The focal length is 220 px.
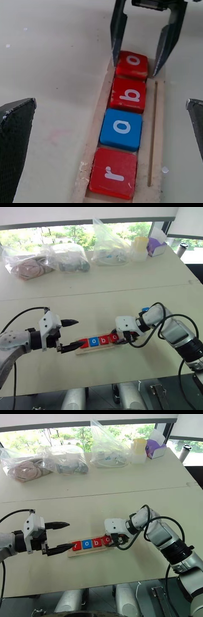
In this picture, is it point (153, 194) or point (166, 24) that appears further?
point (166, 24)

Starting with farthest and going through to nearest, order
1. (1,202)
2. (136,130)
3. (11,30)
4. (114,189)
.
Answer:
(11,30), (136,130), (114,189), (1,202)

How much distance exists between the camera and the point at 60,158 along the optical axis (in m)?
0.173

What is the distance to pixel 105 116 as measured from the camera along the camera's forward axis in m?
0.189

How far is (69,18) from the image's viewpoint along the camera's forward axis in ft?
0.937

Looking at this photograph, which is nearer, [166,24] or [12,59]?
[12,59]

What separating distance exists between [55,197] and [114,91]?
0.101m

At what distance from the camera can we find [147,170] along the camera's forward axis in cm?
16.8

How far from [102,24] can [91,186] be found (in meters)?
0.206

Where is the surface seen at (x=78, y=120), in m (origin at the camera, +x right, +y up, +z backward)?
(-0.020, -0.017, -0.195)

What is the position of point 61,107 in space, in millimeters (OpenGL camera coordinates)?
(-38, -5, -202)

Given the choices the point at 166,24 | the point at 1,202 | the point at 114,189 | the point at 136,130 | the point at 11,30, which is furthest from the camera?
the point at 166,24

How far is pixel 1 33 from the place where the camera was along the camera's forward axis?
258 millimetres

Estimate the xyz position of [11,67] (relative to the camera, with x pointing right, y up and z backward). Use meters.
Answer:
(-0.095, 0.036, -0.226)

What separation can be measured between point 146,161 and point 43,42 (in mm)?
174

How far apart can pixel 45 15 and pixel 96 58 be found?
0.346 feet

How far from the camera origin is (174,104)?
216 millimetres

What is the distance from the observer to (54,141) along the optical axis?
0.596ft

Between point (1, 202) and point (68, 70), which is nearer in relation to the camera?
point (1, 202)

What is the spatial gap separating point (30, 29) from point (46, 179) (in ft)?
0.609

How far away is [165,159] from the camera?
0.180 metres

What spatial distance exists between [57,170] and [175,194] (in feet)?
0.291

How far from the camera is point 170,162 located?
17.9 cm
